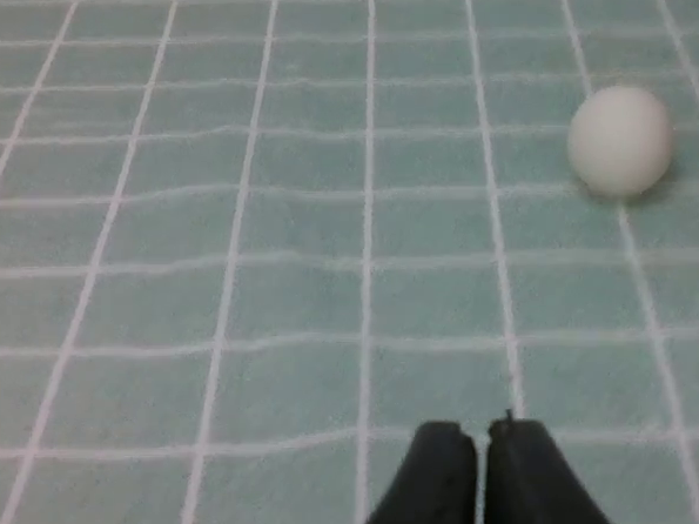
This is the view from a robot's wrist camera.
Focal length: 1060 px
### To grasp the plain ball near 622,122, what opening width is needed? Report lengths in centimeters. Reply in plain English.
To fit around the plain ball near 622,122, the fingers should spread 4cm.

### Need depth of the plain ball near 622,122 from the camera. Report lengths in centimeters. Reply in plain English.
From where the picture was taken, the plain ball near 622,122 is about 38cm away.

